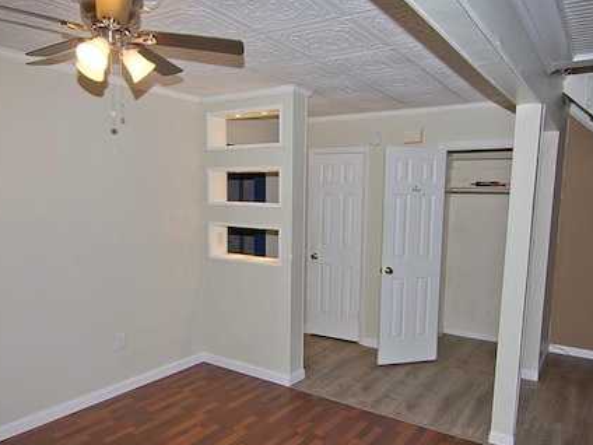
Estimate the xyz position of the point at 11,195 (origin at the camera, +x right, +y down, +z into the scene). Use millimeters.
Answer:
(-1855, -171, 2995)

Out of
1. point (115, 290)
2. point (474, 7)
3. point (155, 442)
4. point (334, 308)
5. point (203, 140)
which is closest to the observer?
point (474, 7)

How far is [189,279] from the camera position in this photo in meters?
4.21

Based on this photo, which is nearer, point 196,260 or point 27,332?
point 27,332

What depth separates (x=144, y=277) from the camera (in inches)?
150

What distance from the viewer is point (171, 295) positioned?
404 cm

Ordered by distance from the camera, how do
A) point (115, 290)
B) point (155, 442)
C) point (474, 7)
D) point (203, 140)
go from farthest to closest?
point (203, 140)
point (115, 290)
point (155, 442)
point (474, 7)

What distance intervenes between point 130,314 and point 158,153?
1383 mm

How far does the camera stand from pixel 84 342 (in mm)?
3398

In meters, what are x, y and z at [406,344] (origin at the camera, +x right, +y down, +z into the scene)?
(1.11, 1.23, 4.34)

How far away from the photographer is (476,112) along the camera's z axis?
4.23m

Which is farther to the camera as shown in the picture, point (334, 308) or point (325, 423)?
point (334, 308)

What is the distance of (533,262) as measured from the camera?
12.8 feet

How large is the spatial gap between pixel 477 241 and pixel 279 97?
284 cm

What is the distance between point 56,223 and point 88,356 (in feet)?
3.44

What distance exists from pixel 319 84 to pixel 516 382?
102 inches

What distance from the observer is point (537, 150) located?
2.75 m

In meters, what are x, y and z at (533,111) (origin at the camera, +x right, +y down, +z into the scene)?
(1.47, -0.68, 2.72)

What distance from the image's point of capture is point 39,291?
314 cm

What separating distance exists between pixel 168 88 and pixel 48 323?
81.8 inches

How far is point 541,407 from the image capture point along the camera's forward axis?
3354 mm

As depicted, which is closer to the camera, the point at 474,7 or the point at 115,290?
the point at 474,7

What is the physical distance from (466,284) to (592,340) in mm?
1358
